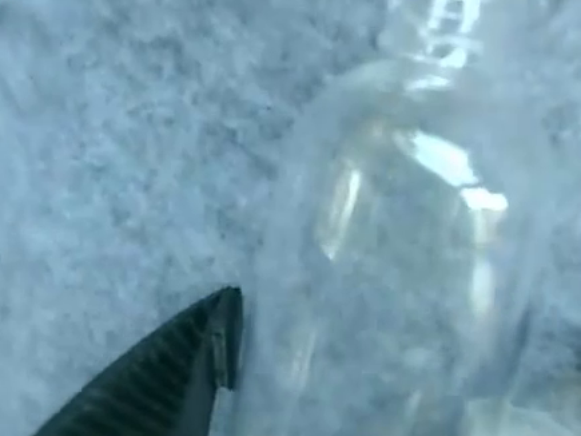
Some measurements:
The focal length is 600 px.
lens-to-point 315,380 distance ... 11.6 centimeters
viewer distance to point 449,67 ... 10.3 centimeters
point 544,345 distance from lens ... 10.9 centimeters
